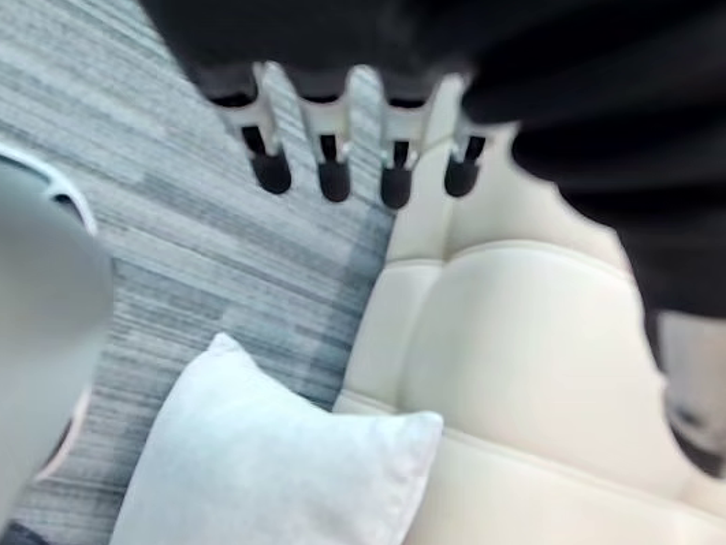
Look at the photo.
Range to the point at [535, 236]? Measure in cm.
The point at [535, 236] sits about 36.1 centimetres away.
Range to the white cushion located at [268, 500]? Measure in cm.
The white cushion located at [268, 500] sits about 27.5 centimetres away.
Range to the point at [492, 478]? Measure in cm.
The point at [492, 478] sits about 29.9 centimetres away.
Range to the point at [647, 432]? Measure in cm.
The point at [647, 432] sits about 34.0 centimetres away.
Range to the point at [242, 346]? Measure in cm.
The point at [242, 346] sits about 56.6 centimetres away.
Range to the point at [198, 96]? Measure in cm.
The point at [198, 96] sits about 56.9 centimetres away.
